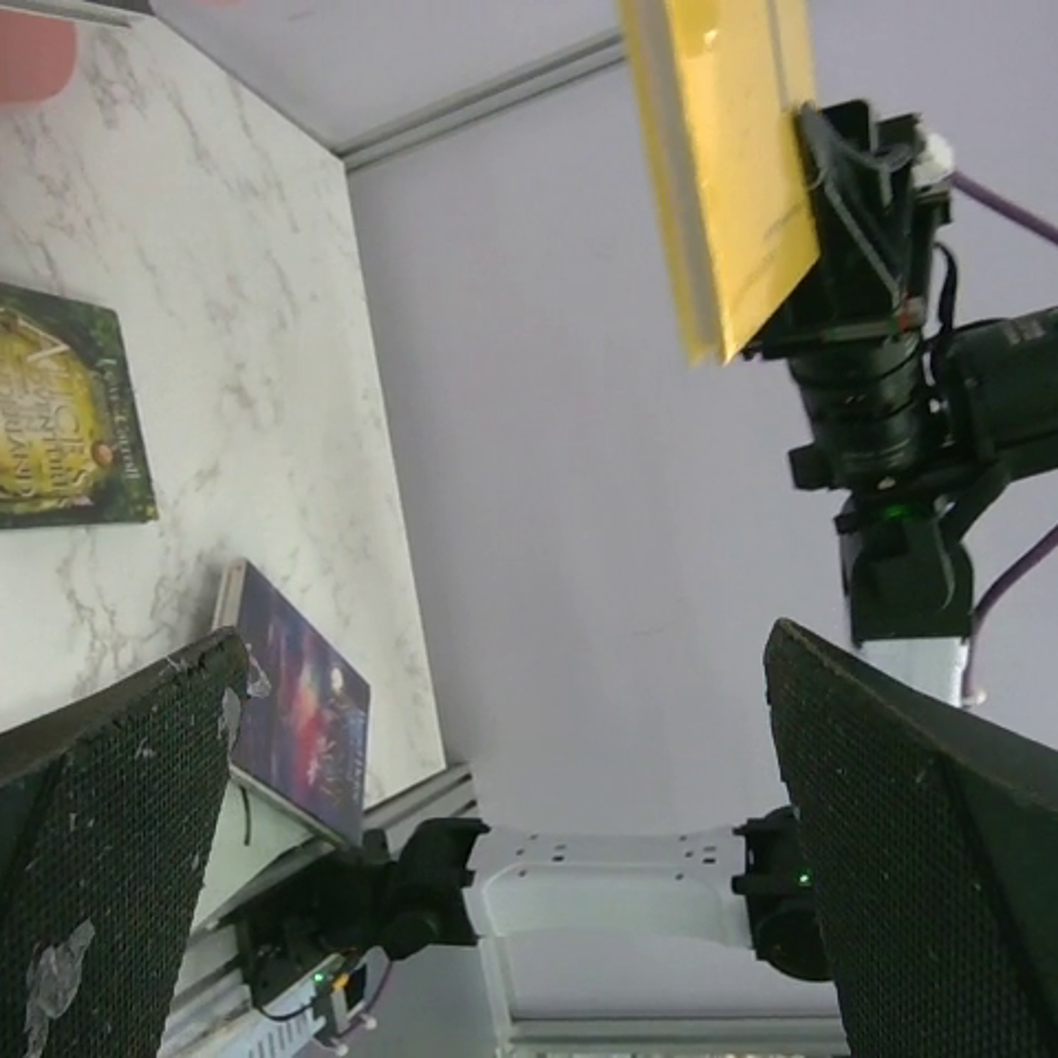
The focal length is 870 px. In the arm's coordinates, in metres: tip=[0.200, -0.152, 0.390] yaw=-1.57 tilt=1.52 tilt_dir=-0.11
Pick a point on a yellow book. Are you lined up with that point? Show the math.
Yellow book: at (721, 67)
Where the gripper would land if it went straight down: left of the image
Error right in the image ≈ 0.022 m
Error up in the image ≈ 0.174 m
Image right, in the arm's axes = (cos(yaw), sin(yaw)) = (cos(-1.57), sin(-1.57)) = (0.001, -1.000)
Image up, in the arm's axes = (-sin(yaw), cos(yaw)) = (1.000, 0.001)
Move = error right × image right + error up × image up = 0.022 × (0.001, -1.000) + 0.174 × (1.000, 0.001) = (0.174, -0.022) m
New position = tip + move = (0.200, -0.152) + (0.174, -0.022) = (0.374, -0.174) m
Distance to move = √(0.174² + (-0.022)²) = 0.175 m
Lined up (within 0.02 m)? 0.175 ≥ 0.02, so no
